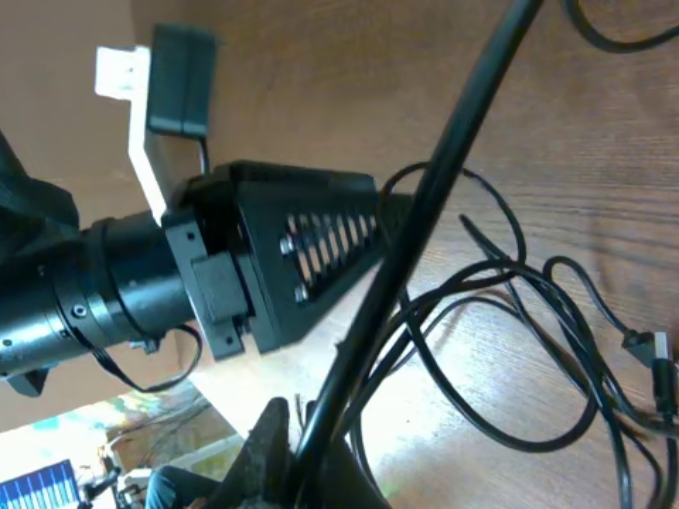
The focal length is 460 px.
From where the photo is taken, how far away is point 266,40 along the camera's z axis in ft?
1.47

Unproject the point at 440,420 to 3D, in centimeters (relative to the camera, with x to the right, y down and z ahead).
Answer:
(7.7, 12.8, 35.9)

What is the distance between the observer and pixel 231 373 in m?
0.69

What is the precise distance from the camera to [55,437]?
2.13m

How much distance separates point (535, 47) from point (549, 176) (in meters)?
0.07

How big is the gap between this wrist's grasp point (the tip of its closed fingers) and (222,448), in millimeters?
2502

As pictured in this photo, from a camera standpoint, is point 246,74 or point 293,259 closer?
point 293,259

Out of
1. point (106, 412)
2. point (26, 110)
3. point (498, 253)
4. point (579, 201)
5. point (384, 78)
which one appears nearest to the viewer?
point (579, 201)

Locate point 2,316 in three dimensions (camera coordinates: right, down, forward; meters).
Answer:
(-0.144, 0.026, 0.183)

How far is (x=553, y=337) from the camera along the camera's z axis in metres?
0.27

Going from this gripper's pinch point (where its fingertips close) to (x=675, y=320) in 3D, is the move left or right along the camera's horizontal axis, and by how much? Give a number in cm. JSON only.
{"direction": "right", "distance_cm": 16.3}

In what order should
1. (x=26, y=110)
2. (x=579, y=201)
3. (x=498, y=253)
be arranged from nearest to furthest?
(x=579, y=201) → (x=498, y=253) → (x=26, y=110)

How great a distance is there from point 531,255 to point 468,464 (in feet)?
0.56

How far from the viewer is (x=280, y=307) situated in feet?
0.59

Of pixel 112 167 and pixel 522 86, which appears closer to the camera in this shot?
pixel 522 86

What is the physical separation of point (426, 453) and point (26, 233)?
32.9 centimetres

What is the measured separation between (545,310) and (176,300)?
20.6 cm

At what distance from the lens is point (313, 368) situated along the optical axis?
494mm

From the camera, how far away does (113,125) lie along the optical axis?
2.532ft

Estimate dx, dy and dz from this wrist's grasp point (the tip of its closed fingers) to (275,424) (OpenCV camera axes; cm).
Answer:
(-0.3, -0.5, -1.6)

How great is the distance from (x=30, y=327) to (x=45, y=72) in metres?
0.69

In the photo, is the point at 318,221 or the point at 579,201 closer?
the point at 318,221

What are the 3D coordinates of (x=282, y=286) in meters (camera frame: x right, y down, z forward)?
(-0.023, 0.013, 0.180)

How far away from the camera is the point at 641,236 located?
0.23 m

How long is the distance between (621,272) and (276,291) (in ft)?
0.58

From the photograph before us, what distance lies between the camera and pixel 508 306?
11.54 inches

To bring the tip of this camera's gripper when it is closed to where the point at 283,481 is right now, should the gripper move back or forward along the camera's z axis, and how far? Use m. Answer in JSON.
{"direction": "back", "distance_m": 0.027}
